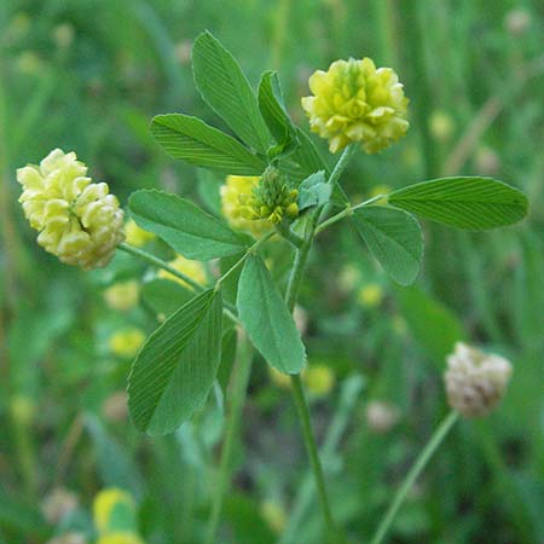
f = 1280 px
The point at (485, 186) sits 5 inches from the camera.
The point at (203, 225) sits 6 inches from the camera.
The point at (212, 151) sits 5 inches from the camera.
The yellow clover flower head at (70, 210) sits 5 inches from the camera.
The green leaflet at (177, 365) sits 5 inches from the camera.
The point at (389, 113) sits 5 inches from the camera.
